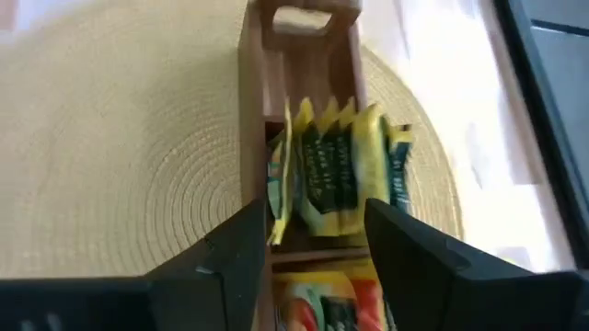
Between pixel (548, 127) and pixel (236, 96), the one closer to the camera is pixel (236, 96).
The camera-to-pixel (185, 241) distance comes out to 189 millimetres.
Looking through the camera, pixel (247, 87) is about 190 millimetres away.
